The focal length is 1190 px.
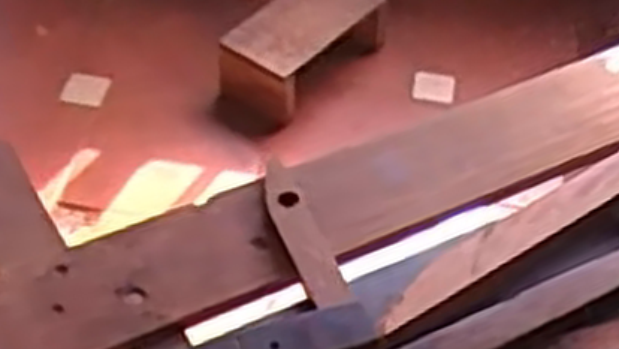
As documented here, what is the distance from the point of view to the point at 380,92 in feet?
6.844

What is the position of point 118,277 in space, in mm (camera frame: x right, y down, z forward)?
(-135, 74, 859)

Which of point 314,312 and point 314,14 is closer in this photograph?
point 314,312

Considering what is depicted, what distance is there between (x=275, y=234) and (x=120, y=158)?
1.111m

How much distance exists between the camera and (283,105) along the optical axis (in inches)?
79.30

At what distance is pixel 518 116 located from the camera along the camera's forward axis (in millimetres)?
978

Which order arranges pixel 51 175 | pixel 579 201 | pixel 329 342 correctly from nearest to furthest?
pixel 329 342 → pixel 579 201 → pixel 51 175

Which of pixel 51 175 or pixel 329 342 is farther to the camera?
pixel 51 175

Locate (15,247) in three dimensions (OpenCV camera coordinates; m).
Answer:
(-0.209, 0.052, 0.867)

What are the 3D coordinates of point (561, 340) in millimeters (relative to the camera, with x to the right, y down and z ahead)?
(174, 115, 808)

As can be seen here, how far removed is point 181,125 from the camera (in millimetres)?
2040

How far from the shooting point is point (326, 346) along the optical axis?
0.787m

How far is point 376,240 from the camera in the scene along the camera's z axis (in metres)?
0.888

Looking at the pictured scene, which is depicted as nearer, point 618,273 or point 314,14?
point 618,273

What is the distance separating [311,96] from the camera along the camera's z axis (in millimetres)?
2059

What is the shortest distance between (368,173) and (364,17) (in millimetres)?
1180

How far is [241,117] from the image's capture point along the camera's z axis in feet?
6.663

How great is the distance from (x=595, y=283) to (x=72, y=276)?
371mm

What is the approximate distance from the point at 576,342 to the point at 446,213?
0.157 meters

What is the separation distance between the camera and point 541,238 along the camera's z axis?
855mm

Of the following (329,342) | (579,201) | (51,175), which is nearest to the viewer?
(329,342)

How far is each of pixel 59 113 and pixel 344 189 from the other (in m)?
1.200
